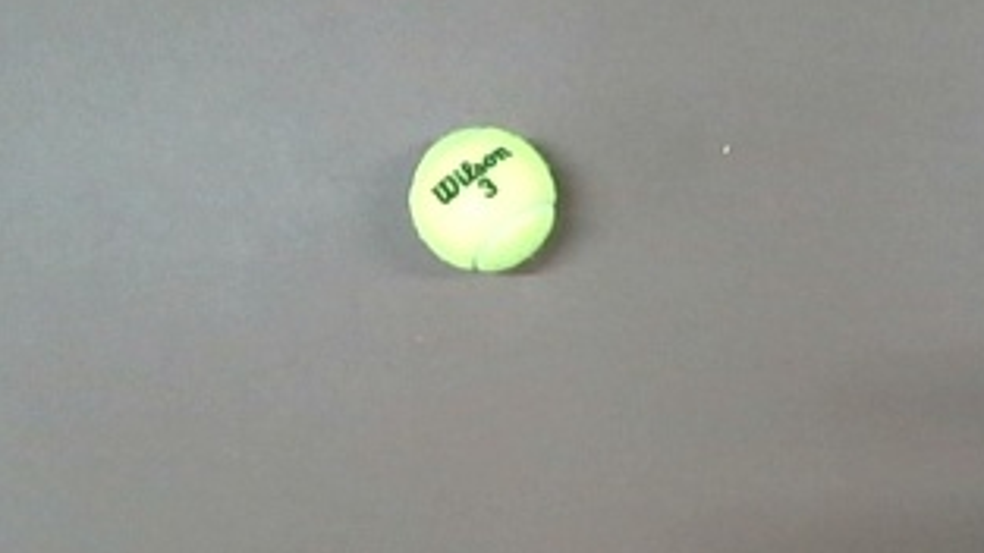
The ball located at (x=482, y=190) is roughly 6.7 centimetres across.
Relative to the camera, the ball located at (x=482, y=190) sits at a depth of 55.7 centimetres.
